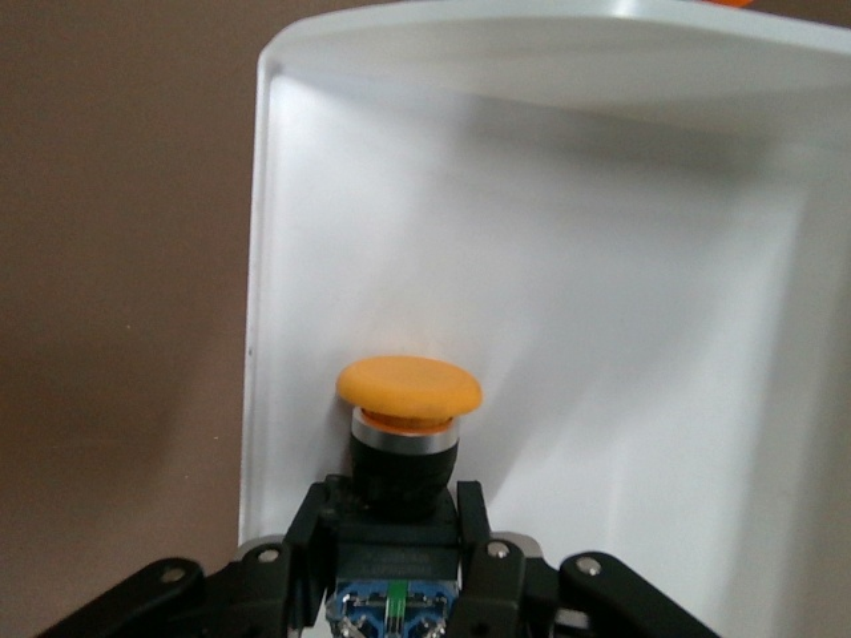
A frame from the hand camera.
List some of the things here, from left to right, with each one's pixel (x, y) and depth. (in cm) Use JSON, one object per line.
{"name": "orange object", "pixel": [403, 394], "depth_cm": 13.0}
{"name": "white plastic bin", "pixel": [629, 219], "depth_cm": 16.7}

